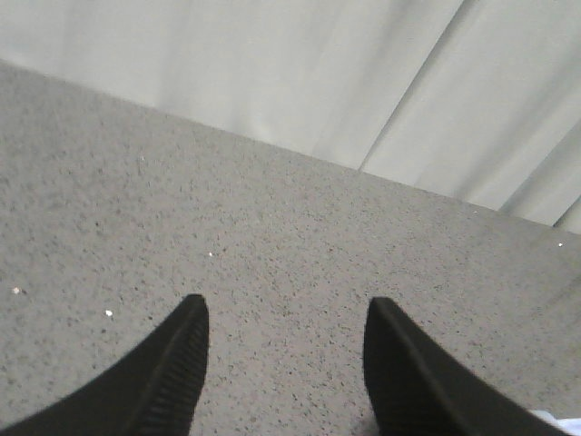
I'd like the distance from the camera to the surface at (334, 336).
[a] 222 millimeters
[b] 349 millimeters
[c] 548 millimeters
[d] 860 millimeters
b
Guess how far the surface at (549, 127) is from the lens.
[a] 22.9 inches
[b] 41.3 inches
a
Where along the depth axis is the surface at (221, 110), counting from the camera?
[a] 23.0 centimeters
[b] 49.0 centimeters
b
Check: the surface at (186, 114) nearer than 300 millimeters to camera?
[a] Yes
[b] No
b
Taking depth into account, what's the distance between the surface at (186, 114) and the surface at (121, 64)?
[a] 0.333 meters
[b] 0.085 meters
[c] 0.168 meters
b
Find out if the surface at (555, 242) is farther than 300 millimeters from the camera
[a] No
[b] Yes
b
